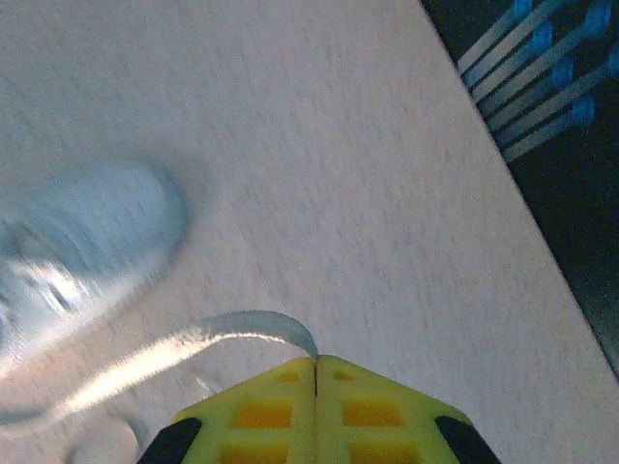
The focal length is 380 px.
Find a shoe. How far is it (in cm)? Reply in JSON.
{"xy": [87, 239], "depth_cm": 19.8}
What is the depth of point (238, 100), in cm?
32.2
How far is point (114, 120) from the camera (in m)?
0.29
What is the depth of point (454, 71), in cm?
41.0
